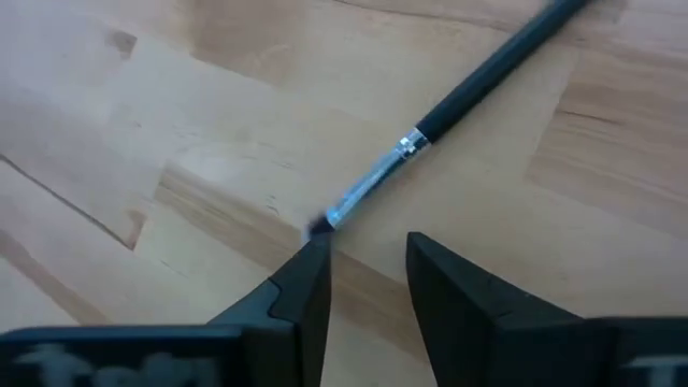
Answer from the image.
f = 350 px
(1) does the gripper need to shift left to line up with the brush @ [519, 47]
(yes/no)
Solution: No
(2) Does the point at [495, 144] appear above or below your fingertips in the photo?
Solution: Above
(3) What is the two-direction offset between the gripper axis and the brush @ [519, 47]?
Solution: Right 4.1 cm and up 5.9 cm
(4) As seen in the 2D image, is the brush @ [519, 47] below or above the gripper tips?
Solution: Above
